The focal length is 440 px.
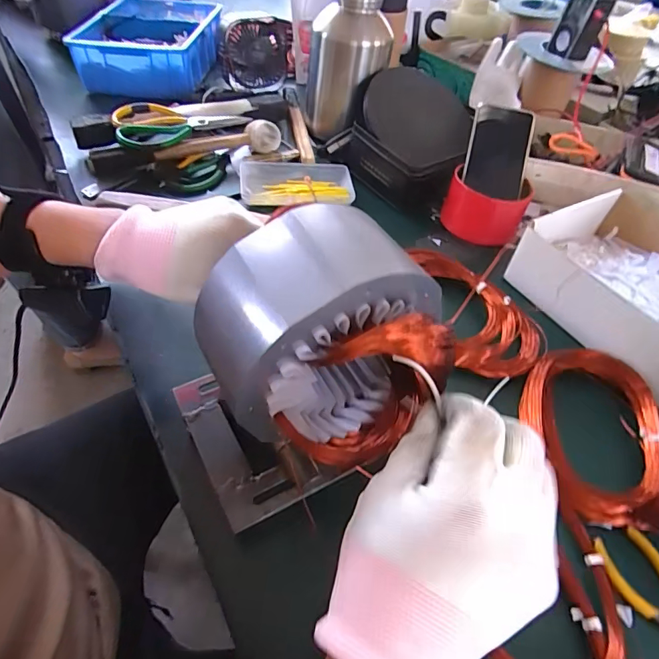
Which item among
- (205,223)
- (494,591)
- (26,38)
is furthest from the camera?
(26,38)

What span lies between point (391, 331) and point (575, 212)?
0.42 m

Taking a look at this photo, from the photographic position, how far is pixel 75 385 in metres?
1.31

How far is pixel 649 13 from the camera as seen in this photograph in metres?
1.22

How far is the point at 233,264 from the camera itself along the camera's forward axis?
0.876 ft

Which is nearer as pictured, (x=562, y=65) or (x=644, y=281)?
(x=644, y=281)

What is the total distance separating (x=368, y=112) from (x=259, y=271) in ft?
1.60

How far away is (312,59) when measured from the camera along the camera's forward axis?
2.299 ft

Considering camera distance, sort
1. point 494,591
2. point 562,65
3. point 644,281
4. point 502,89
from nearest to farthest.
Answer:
1. point 494,591
2. point 644,281
3. point 562,65
4. point 502,89

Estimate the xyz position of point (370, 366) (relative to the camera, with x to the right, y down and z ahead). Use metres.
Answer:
(0.030, 0.027, 0.321)

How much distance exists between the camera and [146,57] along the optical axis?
0.76 meters

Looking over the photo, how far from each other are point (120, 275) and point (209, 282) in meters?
0.08

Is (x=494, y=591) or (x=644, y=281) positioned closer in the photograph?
(x=494, y=591)

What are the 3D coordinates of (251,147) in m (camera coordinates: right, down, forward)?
(-0.121, -0.284, 0.686)

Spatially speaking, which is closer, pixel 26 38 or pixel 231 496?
pixel 231 496

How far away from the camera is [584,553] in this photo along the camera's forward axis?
0.34m

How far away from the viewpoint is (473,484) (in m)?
0.17

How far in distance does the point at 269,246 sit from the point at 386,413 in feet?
0.48

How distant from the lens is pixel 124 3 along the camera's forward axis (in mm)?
914

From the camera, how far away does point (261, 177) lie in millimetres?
647

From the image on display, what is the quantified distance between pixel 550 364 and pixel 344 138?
0.44 m

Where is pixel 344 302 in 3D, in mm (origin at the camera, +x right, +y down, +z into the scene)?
(8, -15, 233)

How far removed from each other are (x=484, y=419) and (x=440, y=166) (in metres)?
0.48
